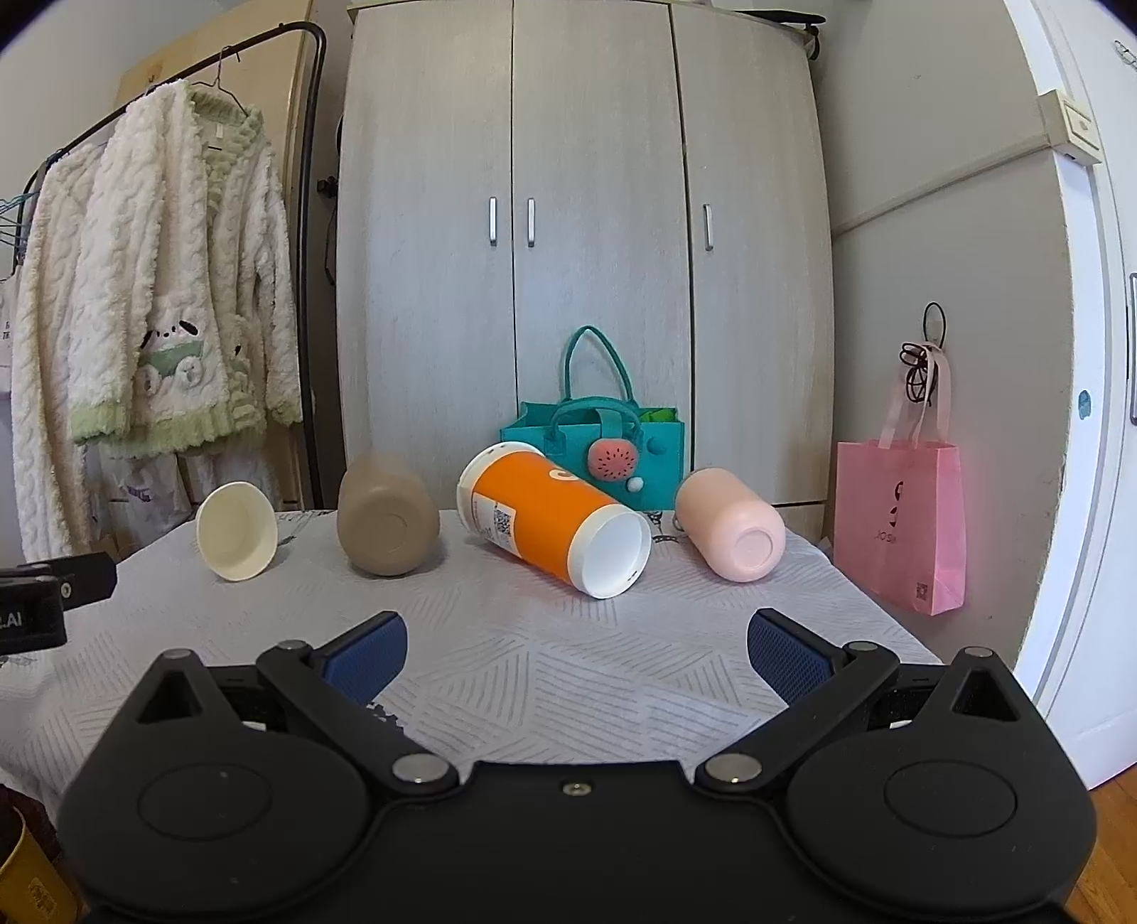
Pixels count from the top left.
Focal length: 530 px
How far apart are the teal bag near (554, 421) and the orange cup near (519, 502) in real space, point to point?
About 42.3 cm.
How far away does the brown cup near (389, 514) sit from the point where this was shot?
About 33.7 cm.
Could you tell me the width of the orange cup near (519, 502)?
About 6.6 cm.
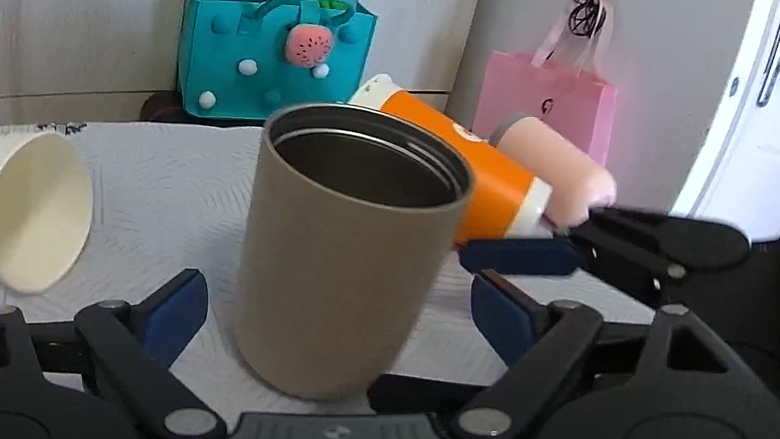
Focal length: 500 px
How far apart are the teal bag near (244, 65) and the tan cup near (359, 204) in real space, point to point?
About 61.5 cm.
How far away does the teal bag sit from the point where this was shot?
About 71.8 cm.
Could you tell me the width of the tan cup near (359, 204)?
About 6.6 cm.
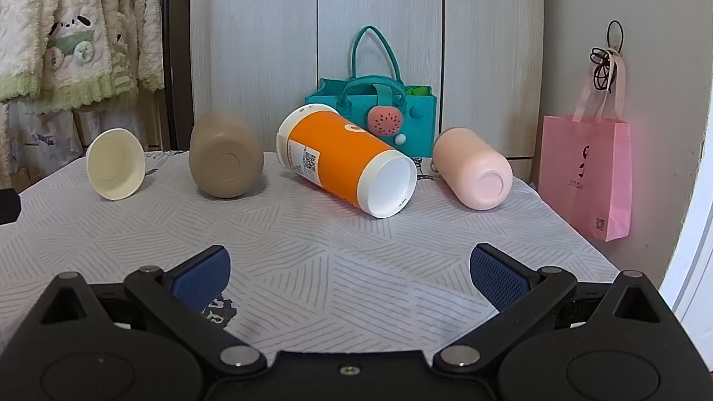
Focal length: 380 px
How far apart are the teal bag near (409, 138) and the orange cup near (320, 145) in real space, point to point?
About 52.0 cm.
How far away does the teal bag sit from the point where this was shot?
About 83.4 cm.
